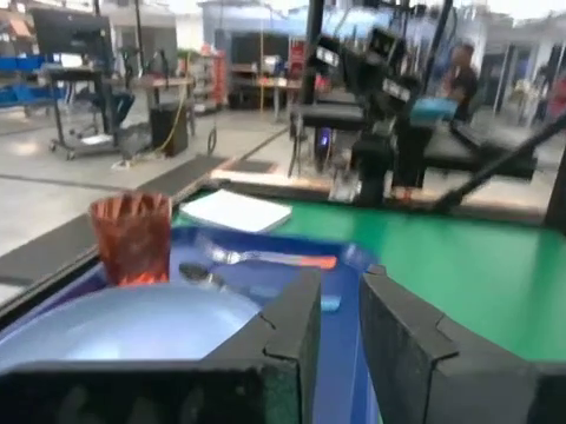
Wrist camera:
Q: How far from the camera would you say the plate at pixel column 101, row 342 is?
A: Maybe 39.4 centimetres.
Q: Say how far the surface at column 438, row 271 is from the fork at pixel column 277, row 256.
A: 25.6 centimetres or so.
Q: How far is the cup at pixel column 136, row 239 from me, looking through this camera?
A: I'd say 45.0 centimetres.
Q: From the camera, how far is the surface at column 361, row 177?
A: About 79.2 centimetres.
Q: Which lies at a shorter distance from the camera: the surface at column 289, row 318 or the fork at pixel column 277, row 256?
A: The surface at column 289, row 318, I think.
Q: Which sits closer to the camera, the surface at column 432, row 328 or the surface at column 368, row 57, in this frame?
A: It's the surface at column 432, row 328.
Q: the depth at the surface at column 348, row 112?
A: It's about 134.8 centimetres away.
